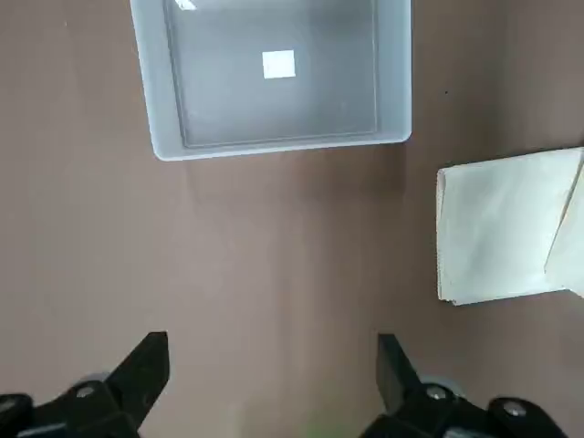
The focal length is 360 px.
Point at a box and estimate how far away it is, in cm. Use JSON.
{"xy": [274, 145], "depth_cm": 48.7}
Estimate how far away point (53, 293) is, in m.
0.571
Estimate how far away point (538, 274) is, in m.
0.591
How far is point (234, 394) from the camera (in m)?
0.631
